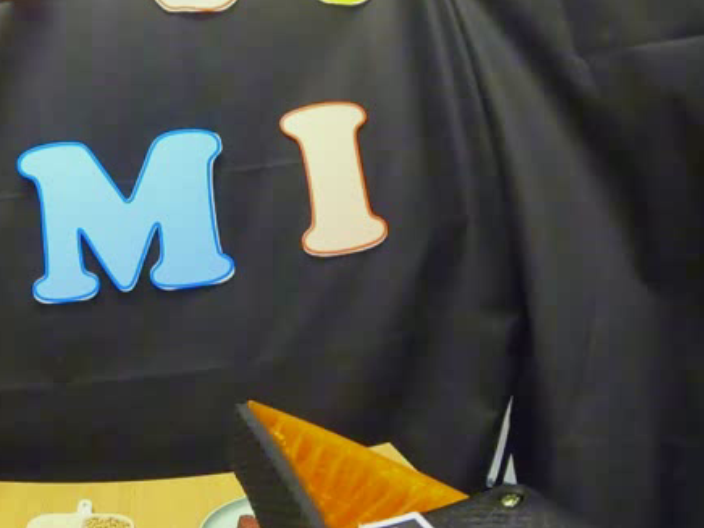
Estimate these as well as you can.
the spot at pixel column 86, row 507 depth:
61.6 cm
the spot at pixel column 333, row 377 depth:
95.1 cm
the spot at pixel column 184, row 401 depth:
85.2 cm
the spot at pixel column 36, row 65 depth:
68.0 cm
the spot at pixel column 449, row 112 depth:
101.7 cm
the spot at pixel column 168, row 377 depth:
83.5 cm
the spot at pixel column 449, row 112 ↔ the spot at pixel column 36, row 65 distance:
78.9 cm
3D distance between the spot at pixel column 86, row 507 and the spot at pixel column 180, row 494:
14.3 cm
